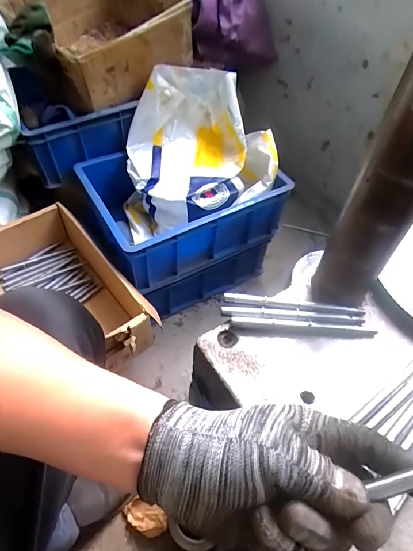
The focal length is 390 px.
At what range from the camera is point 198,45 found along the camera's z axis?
0.89 meters

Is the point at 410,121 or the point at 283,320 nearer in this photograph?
the point at 410,121

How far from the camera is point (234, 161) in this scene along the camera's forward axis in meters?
0.87

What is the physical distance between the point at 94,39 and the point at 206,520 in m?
1.05

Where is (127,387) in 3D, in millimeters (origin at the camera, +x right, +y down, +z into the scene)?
(-57, 81, 283)

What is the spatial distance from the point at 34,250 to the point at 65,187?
0.511ft

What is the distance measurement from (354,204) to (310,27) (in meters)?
0.87

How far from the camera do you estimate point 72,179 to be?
83.9 centimetres

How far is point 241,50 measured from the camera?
101.1 centimetres

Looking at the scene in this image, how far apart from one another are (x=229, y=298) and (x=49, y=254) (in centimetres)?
57.4

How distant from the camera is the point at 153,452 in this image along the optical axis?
245 millimetres

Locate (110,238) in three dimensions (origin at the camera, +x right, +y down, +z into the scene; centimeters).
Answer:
(-21.5, -8.3, 87.6)

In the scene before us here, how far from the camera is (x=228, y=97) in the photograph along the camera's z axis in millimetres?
825

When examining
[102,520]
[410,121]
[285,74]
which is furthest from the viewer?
[285,74]

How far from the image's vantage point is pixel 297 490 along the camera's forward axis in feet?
0.72

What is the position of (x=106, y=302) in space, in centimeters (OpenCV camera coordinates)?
(-21.6, 5.9, 84.0)

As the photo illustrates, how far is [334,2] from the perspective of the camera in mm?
954

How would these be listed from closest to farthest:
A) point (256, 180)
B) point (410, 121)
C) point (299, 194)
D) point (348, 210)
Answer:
point (410, 121) → point (348, 210) → point (256, 180) → point (299, 194)

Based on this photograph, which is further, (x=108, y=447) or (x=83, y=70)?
(x=83, y=70)

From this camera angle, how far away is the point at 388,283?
1.508 ft

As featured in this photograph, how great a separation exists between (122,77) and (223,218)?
0.36m

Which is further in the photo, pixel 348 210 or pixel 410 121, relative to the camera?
pixel 348 210

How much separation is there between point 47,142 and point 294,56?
2.391 ft
